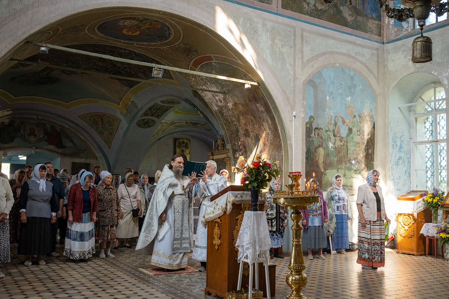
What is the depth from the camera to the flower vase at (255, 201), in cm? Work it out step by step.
Edges: (254, 188), (254, 211)
Real size parallel to the image plane ≈ 26.7 cm
Size in the image = 211 - 188 = 23 px
Focal length ≈ 410 px
Distance from the camera = focal length * real size / size in the image = 410 * 26.7 / 23 = 476.0 cm
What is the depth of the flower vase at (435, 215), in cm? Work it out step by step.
Edges: (434, 209), (435, 223)
Real size parallel to the image plane ≈ 32.6 cm
Size in the image = sqrt((435 - 434)^2 + (223 - 209)^2) = 14 px
Distance from the camera = focal length * real size / size in the image = 410 * 32.6 / 14 = 954.7 cm
